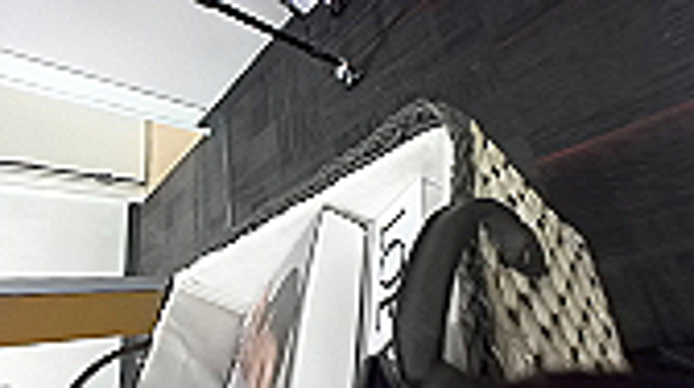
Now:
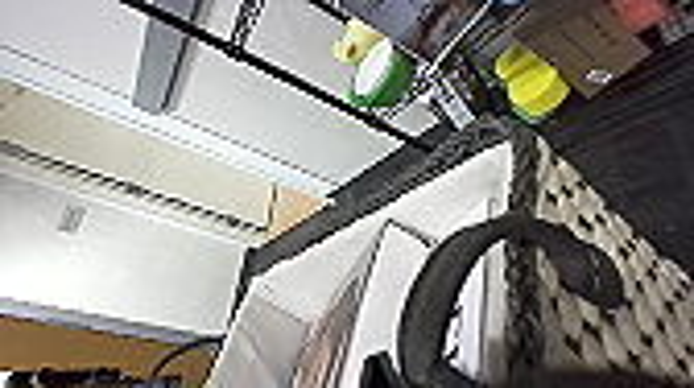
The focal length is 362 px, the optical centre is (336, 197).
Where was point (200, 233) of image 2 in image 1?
[66, 196]
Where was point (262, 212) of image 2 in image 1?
[138, 163]
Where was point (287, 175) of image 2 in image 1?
[147, 105]
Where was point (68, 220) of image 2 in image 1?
out of view
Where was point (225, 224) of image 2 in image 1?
[96, 183]
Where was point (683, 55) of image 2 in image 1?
out of view
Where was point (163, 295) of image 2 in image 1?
[34, 270]
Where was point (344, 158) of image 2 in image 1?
[206, 76]
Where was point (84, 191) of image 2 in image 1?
out of view
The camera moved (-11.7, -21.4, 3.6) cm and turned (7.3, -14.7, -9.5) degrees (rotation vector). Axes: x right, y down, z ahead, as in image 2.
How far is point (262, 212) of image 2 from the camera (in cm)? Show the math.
Match in image 1: (138, 163)
Lens distortion: small
Without the rotation = (138, 163) rotated by (-7.3, 14.7, 9.5) degrees = (250, 189)
Parallax in y = 189 - 212 = -23 px
Pixels from centre = 189 - 197 = -8 px
Depth = (focal length × move down - pixels from centre × move ahead) / parallax = (362 × (-21.4) - (-8) × 3.6) / (-23) = (-7746.8 - (-28.8)) / (-23) = -7718 / (-23) = 335.6 cm
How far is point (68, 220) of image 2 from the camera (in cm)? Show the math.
Match in image 1: out of view, so can't triangulate
Estimated depth ≈ 254.4 cm
